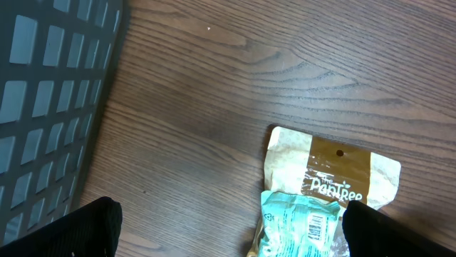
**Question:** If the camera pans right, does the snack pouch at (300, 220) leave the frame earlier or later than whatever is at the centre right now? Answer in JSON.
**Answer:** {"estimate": "later"}

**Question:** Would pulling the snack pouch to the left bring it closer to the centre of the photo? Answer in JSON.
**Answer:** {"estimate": "yes"}

